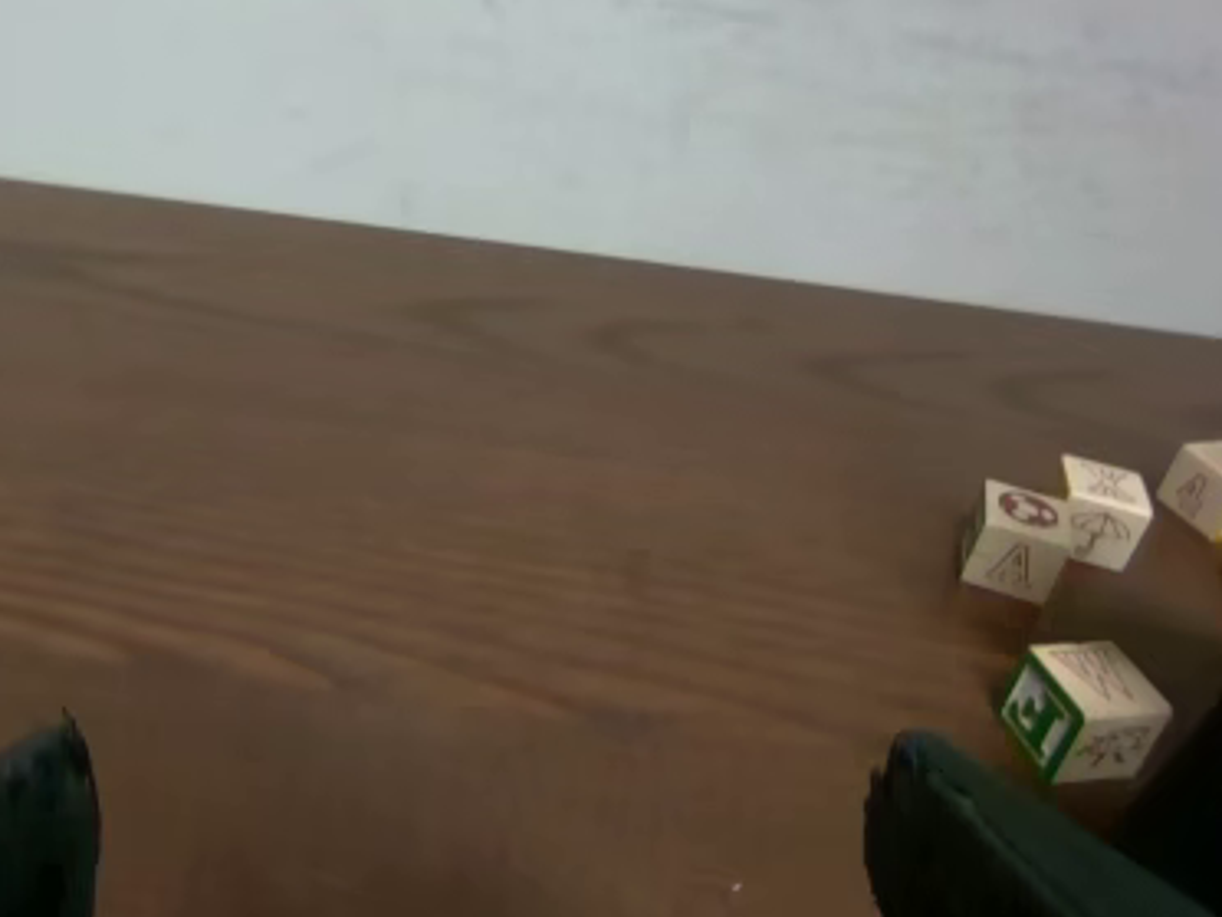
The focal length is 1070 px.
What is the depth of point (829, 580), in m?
0.390
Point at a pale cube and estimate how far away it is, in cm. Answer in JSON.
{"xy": [1088, 714], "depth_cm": 30.3}
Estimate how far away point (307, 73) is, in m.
0.575
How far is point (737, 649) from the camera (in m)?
0.354
